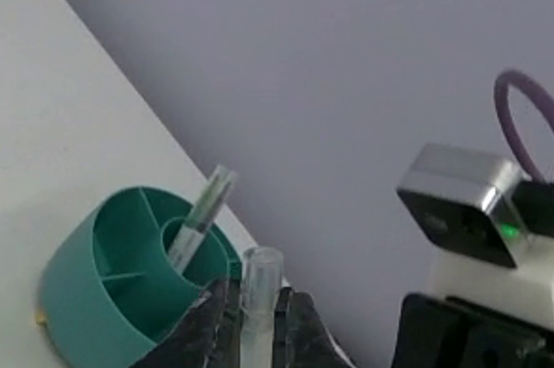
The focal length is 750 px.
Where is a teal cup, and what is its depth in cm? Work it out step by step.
Pixel: (110, 295)
Edges: (50, 341), (176, 233)
Span in pixels = sqrt((176 - 50)^2 + (341 - 233)^2) = 166 px
Real span ≈ 12.2 cm
Distance from the camera = focal length * real span / span in pixels = 750 * 12.2 / 166 = 55.1 cm
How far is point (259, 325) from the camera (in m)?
0.132
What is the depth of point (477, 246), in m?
0.270
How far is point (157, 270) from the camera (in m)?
0.533
